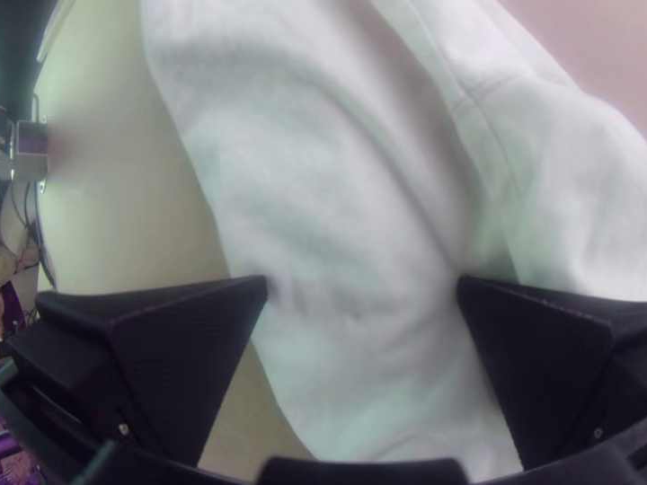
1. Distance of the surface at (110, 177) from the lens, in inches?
7.9 in
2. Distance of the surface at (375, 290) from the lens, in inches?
4.2 in
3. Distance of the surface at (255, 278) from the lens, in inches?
4.2 in
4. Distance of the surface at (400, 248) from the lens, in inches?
4.0 in
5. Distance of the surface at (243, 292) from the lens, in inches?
3.8 in
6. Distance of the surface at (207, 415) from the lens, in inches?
2.9 in
